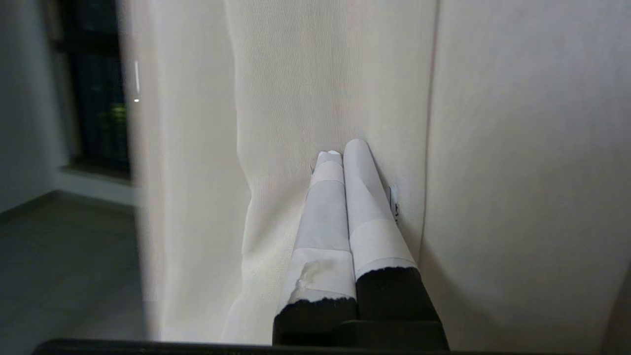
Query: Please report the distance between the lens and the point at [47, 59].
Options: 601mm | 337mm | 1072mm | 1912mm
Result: 1912mm
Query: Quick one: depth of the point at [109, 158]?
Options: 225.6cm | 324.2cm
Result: 225.6cm
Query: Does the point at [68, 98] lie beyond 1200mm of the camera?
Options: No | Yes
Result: Yes
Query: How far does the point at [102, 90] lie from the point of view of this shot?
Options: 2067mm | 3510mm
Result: 2067mm
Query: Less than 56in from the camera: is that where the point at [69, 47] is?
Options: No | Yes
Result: No
